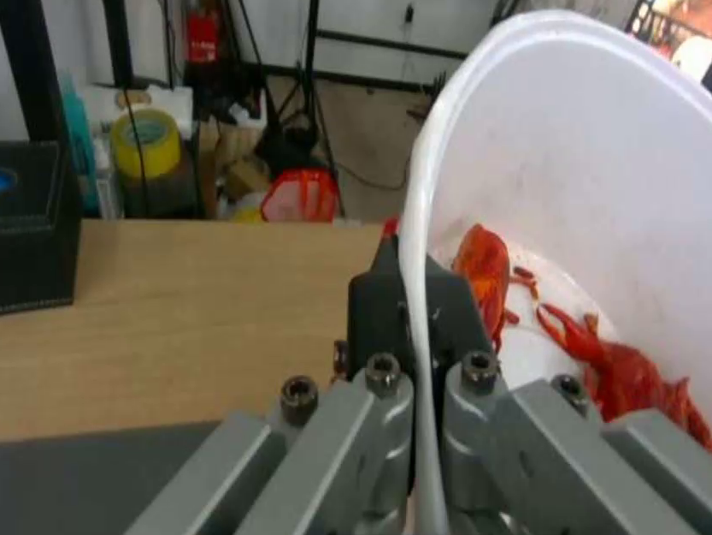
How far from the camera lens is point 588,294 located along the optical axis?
23.6 cm

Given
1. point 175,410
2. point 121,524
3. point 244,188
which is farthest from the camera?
point 244,188

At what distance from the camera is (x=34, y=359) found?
434 mm

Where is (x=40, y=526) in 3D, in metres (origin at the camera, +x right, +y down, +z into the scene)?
(-0.267, 0.164, 0.352)

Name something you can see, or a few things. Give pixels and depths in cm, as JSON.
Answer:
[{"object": "red crayfish shells", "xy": [612, 369], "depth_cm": 20.6}, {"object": "black tissue box", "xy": [9, 226], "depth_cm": 40.5}]

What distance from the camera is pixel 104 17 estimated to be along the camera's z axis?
1121 mm

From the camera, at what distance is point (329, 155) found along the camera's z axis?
1922 mm

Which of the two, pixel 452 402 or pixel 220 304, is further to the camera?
pixel 220 304

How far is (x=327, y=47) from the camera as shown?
2658mm

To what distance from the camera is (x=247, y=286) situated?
55.1cm

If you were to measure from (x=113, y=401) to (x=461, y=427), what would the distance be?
1.423 feet

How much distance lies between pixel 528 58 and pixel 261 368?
1.284ft

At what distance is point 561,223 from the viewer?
230mm

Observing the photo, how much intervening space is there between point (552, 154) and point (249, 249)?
458 mm

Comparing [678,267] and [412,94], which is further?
[412,94]

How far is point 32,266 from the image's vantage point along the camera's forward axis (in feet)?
1.405

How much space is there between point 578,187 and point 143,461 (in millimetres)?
407

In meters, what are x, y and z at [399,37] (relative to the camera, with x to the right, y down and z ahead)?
(0.293, -1.156, 2.778)
